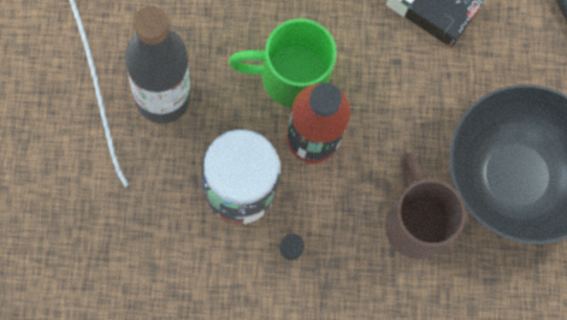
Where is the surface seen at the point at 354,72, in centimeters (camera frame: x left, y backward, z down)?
(-7.7, -123.5, -9.5)

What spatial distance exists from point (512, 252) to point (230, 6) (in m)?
0.40

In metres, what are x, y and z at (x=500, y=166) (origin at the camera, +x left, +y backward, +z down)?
(-0.229, -1.216, 0.007)

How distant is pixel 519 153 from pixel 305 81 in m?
0.24

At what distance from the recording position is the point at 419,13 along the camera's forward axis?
1224 millimetres

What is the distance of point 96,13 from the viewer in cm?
123.4

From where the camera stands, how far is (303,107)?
1.10m

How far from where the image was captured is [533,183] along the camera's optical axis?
1.21 m

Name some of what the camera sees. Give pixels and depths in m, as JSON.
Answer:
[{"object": "cap", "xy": [291, 247], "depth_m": 1.165}, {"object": "mug", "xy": [424, 213], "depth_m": 1.199}, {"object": "bottle", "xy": [158, 67], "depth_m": 1.053}, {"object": "bowl", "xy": [531, 164], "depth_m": 1.218}]

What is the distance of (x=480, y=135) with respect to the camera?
121.2 centimetres

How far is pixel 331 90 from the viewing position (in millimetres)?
1074

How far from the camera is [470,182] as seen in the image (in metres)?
1.20

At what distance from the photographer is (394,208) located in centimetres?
114.4
